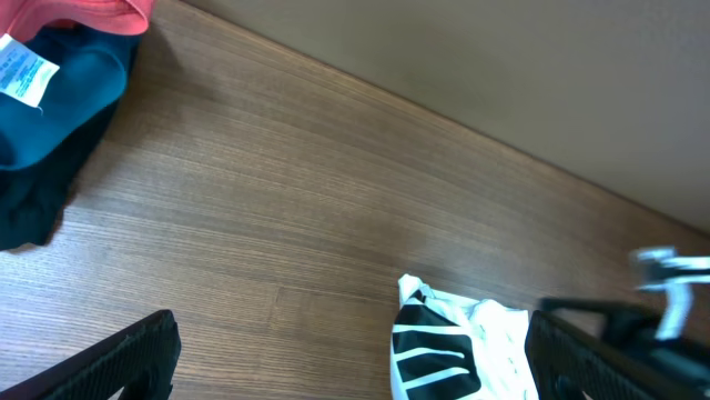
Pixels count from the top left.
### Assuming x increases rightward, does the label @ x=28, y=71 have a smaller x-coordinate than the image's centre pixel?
yes

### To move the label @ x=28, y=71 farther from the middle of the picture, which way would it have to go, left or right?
left

